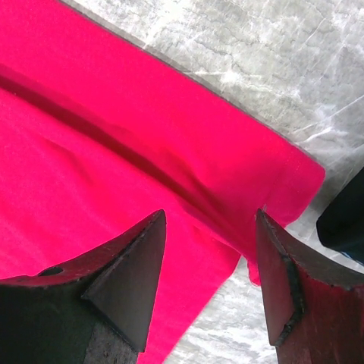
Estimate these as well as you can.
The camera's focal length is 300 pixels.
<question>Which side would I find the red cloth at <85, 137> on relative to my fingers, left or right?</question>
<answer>left</answer>
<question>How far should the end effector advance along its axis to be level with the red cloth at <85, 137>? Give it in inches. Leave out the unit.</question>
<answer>2.0</answer>
